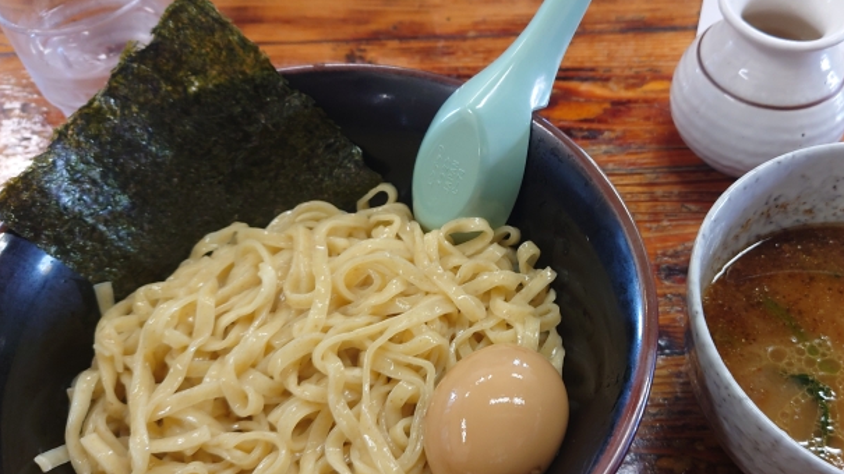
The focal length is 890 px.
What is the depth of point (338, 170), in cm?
31.9
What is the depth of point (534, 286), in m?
0.293
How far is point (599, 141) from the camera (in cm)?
36.9
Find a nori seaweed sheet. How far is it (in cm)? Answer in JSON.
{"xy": [177, 154], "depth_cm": 29.3}
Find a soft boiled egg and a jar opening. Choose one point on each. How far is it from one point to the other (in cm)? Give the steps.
Soft boiled egg: pixel (495, 423), depth ≈ 24.0 cm
Jar opening: pixel (781, 24), depth ≈ 33.6 cm
Difference across the image ≈ 17.1 cm
Depth difference = 33.6 - 24.0 = 9.6 cm
Straight-line distance = √(difference across the image² + depth difference²) = √(17.1² + 9.6²) = 19.6 cm
